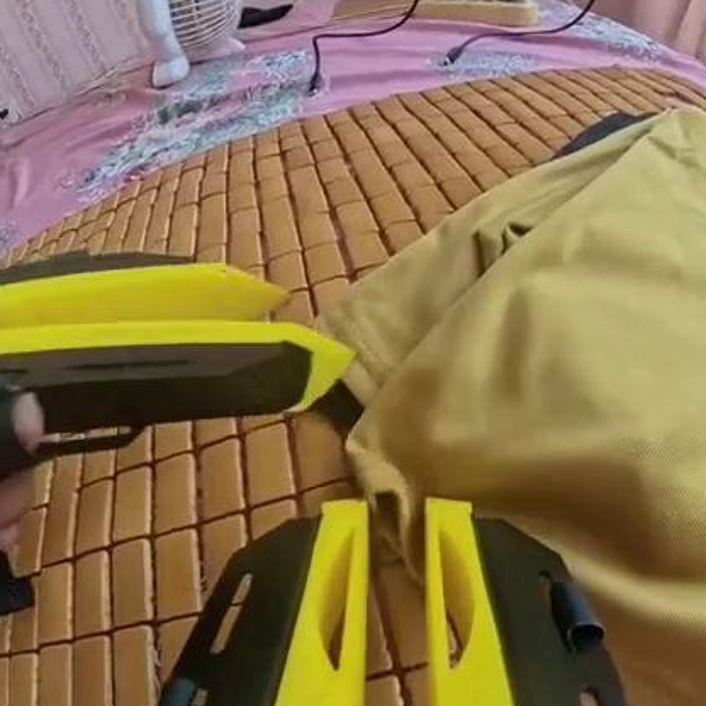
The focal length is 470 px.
The range from the camera to pixel (73, 204) is 548 mm.
Comparing pixel (243, 487) with pixel (302, 214), the object at greater depth is pixel (302, 214).
From the camera, pixel (60, 226) is more distant than pixel (201, 481) by 290 mm.
Of pixel (165, 448) and pixel (77, 175), the one sitting further away is pixel (77, 175).
A string stretched from pixel (73, 204) to pixel (60, 226) would measure 51 mm.
